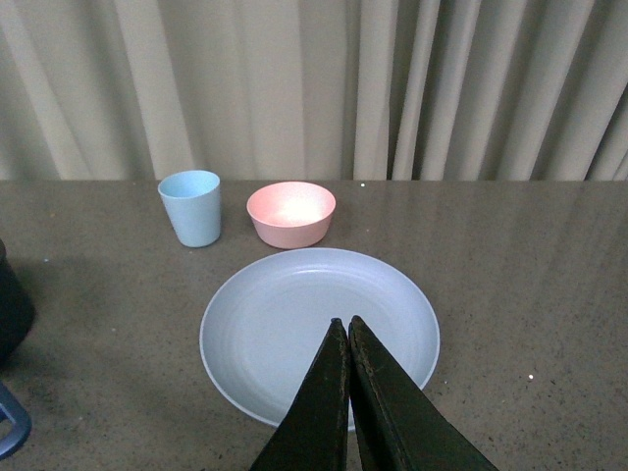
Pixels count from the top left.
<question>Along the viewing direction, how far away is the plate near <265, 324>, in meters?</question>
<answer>About 0.392 meters.</answer>
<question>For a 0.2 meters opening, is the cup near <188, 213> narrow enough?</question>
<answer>Yep.</answer>
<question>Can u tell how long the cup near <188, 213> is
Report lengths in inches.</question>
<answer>About 4.0 inches.</answer>
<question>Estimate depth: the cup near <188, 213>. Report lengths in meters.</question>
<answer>About 0.477 meters.</answer>
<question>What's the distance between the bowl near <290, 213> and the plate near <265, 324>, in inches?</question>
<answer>About 8.7 inches.</answer>
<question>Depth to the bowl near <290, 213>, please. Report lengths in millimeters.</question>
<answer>About 575 millimeters.</answer>
